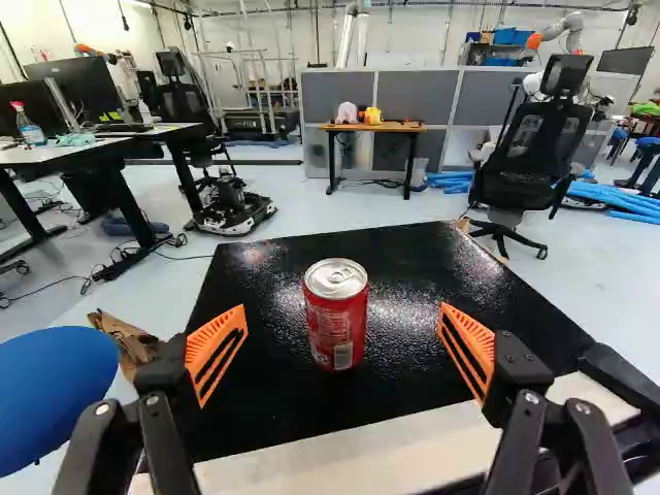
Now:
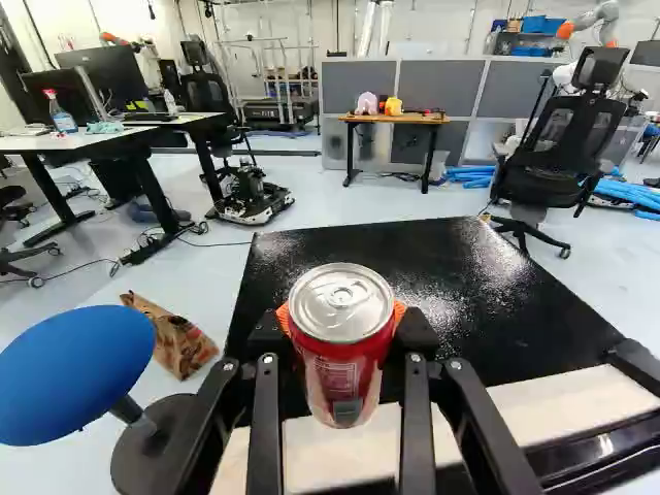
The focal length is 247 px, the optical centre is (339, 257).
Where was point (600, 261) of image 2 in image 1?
[577, 260]
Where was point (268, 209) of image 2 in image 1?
[249, 219]
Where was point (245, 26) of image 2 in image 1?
[225, 38]
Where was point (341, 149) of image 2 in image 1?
[323, 157]
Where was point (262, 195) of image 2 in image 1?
[243, 205]
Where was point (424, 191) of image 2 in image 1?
[406, 197]
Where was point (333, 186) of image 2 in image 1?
[316, 194]
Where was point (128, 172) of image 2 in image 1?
[103, 185]
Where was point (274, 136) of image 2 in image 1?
[256, 146]
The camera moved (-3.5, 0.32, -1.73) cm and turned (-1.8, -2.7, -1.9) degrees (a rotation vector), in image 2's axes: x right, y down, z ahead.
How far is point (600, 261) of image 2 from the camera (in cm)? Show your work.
Match in image 1: (577, 260)
Lens distortion: too large to triangulate
Depth: about 172.9 cm
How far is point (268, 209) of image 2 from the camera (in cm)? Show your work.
Match in image 1: (249, 219)
Lens distortion: small
Corrected for the turn = (249, 219) rotated by (1.8, 2.7, 1.9) degrees = (263, 209)
Parallax in x = 263 - 268 = -5 px, too small to triangulate
Depth: about 211.3 cm
